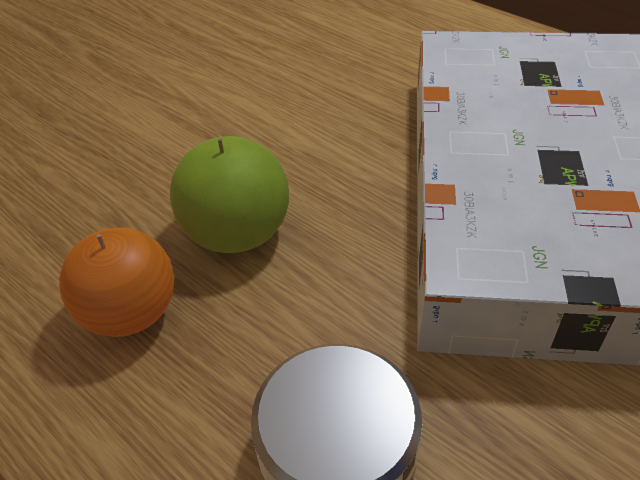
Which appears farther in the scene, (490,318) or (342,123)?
(342,123)

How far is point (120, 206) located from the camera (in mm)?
475

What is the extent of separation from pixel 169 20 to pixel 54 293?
0.36m

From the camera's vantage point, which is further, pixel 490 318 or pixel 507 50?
pixel 507 50

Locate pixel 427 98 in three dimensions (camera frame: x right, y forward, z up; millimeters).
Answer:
(77, 461, 101)

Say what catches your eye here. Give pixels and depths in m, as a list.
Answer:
- can (336,417): 0.315 m

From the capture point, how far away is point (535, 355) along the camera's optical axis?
0.37m

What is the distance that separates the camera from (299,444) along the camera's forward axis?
1.004ft

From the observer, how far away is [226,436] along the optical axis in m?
0.35

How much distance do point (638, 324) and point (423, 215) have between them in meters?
0.13

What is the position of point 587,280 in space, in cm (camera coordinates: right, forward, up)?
(14.3, 34.2, -2.2)

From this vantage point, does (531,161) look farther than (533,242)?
Yes

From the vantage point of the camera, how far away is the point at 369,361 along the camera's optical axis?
13.22 inches

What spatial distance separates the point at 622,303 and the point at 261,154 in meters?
0.23

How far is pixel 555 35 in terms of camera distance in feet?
1.68

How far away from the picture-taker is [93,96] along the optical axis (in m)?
0.57

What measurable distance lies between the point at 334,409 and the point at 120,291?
0.444ft

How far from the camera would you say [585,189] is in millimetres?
390
